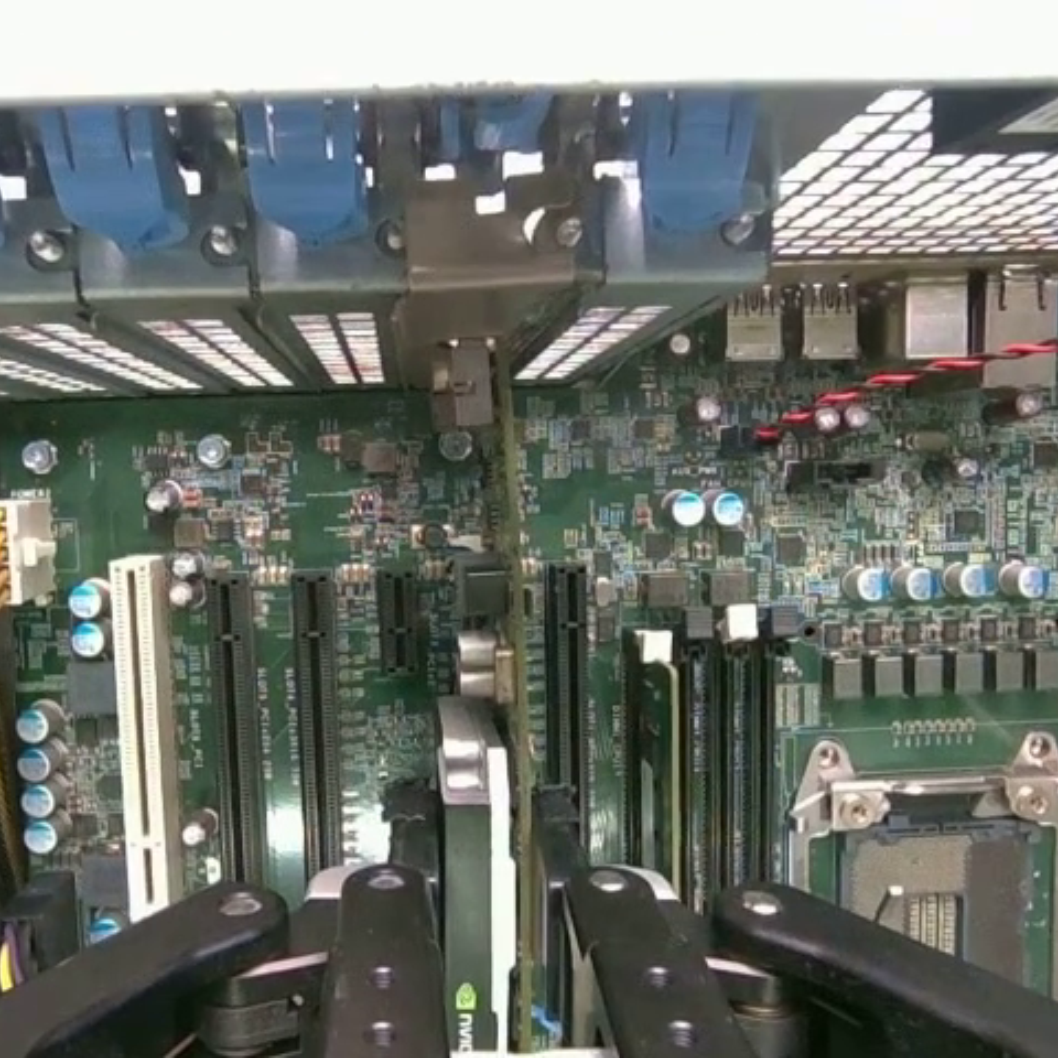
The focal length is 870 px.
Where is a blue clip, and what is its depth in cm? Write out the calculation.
Pixel: (113, 164)
Edges: (55, 190), (175, 160)
Size in the image = sqrt((175 - 55)^2 + (190 - 160)^2) = 124 px
Physical size: about 1.2 cm
Depth = focal length * physical size / size in the image = 870 * 1.2 / 124 = 8.4 cm
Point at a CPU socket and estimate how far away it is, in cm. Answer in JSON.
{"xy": [929, 849], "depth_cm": 22.1}
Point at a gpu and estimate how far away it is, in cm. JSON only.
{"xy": [488, 728], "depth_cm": 15.3}
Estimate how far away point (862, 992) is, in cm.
8.4
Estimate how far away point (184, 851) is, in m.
0.212
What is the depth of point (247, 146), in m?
0.087
